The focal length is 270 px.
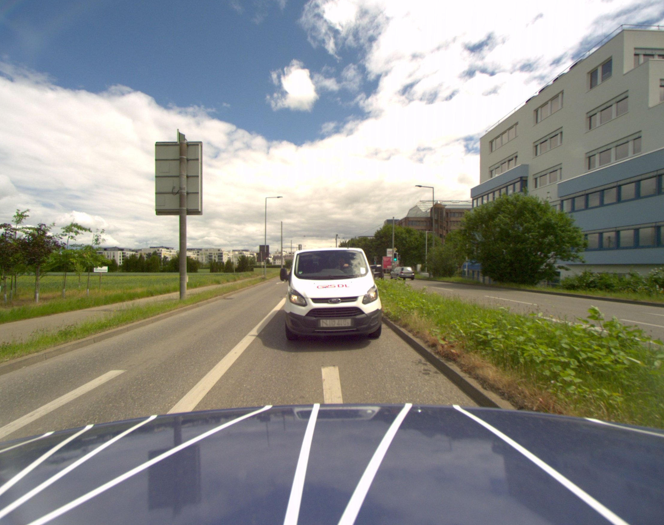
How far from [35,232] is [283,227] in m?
41.6

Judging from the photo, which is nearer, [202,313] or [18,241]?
[202,313]

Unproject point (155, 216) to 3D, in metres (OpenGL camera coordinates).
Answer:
(-8.45, 2.19, -12.53)

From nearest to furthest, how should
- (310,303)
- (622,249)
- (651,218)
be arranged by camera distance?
(310,303) → (651,218) → (622,249)

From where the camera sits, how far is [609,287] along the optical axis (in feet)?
58.0

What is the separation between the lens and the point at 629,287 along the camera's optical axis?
52.0 feet

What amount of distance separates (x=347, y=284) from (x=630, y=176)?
28843 millimetres

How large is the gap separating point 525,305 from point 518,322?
7.37m

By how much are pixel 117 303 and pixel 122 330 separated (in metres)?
12.2

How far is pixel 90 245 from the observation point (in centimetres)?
1806

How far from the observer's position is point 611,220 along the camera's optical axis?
23.5m

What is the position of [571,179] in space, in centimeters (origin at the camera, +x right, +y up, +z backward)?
(2317, 805, -2805)

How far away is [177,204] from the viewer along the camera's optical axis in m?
12.4

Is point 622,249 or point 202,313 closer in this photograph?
point 202,313

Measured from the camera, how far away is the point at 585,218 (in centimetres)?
2559

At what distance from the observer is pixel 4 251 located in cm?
1541

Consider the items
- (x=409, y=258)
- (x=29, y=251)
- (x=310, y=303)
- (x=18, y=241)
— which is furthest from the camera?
(x=409, y=258)

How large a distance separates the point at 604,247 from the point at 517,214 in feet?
56.3

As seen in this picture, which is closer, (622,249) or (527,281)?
(527,281)

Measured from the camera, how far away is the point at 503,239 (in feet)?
59.1

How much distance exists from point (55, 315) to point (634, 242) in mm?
37342

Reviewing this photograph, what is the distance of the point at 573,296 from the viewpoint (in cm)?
1295

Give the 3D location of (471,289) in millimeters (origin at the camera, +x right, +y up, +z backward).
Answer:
(8853, -1751, -17911)
